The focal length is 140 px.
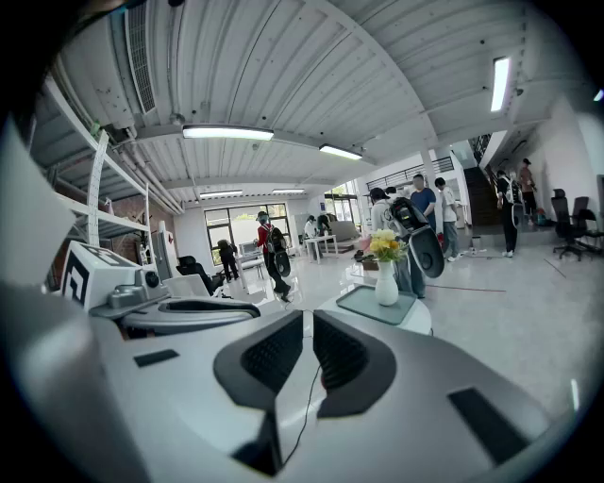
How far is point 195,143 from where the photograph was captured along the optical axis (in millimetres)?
1760

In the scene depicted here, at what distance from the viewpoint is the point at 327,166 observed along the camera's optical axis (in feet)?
12.777

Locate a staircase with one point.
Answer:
(481,182)

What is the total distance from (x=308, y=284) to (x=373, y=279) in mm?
1537

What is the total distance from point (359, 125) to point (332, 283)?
9.976 feet

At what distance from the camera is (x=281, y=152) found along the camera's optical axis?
2794mm

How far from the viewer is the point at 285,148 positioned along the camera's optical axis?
2.676 meters

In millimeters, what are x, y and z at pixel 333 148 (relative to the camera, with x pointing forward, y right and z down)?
(2357, 489, -1686)

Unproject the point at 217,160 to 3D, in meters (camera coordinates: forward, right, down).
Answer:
(2.475, -1.872, -1.650)

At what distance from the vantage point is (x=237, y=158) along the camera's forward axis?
2.641 m

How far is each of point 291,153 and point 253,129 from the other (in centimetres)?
150.8

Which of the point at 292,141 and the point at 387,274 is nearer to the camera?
the point at 387,274

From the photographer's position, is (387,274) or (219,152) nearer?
(387,274)

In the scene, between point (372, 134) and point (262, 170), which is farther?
point (262, 170)

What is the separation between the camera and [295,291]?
2496 millimetres

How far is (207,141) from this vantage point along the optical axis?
1827mm

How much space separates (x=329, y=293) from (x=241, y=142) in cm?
304.9

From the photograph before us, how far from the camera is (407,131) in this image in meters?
2.281
